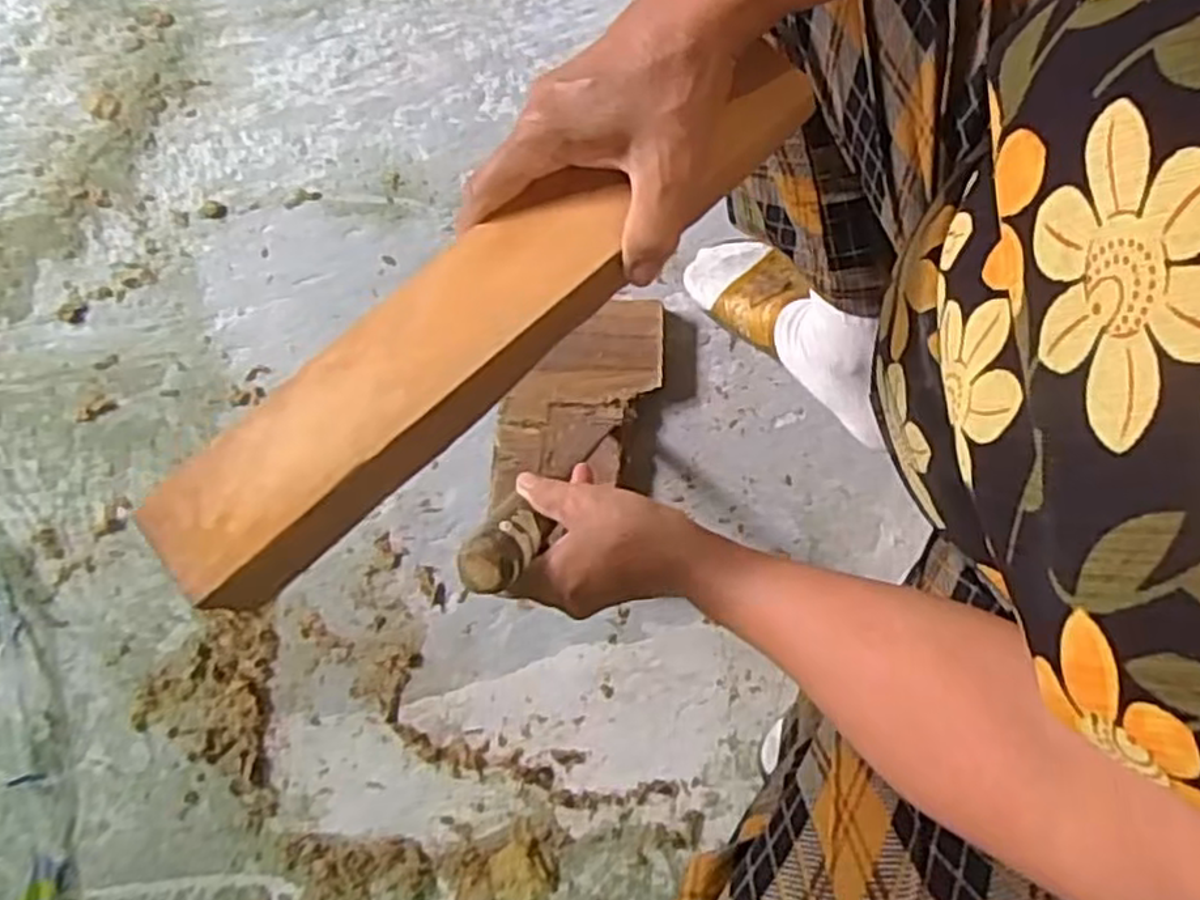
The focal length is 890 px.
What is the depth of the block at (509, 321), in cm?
35.9
